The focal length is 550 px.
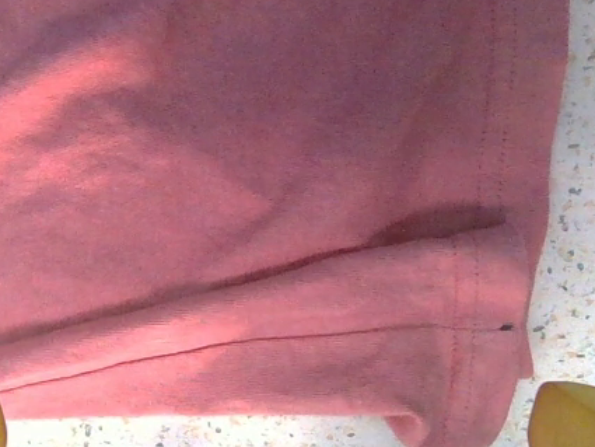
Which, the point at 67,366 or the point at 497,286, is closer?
the point at 497,286

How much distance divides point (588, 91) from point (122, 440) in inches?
7.84

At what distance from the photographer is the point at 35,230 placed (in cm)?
18.8

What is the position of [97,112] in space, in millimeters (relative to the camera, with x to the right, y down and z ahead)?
(-67, -37, 179)

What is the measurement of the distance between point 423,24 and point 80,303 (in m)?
0.149

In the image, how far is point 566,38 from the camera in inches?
6.46

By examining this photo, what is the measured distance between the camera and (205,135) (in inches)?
7.04

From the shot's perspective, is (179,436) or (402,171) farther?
(179,436)

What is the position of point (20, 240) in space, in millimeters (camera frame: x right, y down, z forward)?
(-99, 6, 189)

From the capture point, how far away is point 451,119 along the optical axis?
6.84 inches

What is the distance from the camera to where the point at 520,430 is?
195 millimetres

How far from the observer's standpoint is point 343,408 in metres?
0.186

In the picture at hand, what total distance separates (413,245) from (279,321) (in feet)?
0.169

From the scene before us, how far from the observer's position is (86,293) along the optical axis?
192 millimetres

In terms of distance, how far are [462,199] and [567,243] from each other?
0.036 m

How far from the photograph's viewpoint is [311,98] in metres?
0.175

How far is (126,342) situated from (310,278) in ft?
0.226

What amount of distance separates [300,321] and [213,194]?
5.2cm

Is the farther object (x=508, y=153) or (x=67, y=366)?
(x=67, y=366)

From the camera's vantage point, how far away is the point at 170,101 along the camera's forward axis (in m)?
0.177

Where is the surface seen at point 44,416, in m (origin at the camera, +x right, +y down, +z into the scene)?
(-0.096, 0.073, 0.201)
